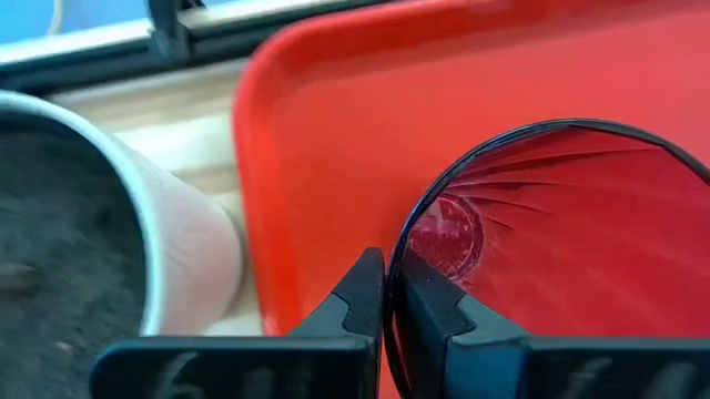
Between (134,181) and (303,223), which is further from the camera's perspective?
(303,223)

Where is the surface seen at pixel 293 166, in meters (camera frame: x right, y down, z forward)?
(-0.044, -0.024, 0.245)

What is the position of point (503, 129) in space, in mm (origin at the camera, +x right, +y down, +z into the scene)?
(99, -50, 244)

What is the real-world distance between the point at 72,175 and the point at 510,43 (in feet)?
0.86

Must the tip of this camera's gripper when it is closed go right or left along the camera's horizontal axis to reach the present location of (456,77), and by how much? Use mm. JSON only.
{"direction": "right", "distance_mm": 58}

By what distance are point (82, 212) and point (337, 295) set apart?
116 millimetres

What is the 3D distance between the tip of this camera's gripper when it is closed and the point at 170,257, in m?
0.07

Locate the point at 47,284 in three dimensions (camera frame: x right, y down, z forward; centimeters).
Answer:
(-11.3, 3.0, 12.9)

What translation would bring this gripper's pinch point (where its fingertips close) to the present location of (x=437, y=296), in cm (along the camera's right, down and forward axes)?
(0.6, 0.0, -3.7)

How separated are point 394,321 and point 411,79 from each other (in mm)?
195

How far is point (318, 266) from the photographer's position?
23.9 centimetres

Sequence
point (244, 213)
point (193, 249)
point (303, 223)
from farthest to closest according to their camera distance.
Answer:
1. point (303, 223)
2. point (244, 213)
3. point (193, 249)

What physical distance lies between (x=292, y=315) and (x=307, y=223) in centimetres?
6.0

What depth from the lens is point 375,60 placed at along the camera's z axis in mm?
249

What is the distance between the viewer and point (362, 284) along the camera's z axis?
0.258 ft

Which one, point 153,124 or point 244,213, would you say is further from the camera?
point 153,124

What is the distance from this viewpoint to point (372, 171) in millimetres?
244

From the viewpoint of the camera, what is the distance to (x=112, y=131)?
25.1 cm

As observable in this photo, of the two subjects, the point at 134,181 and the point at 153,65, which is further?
the point at 153,65

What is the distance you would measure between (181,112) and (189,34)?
0.05m

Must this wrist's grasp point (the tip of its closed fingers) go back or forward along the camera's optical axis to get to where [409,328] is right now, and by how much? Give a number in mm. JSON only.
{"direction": "back", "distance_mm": 29}

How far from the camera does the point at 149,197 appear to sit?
0.12 m

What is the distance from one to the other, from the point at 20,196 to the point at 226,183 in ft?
0.40

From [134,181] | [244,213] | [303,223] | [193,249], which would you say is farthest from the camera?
[303,223]

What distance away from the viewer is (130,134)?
0.25 meters

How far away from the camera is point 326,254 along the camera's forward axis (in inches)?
9.45

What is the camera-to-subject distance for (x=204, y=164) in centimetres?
24.8
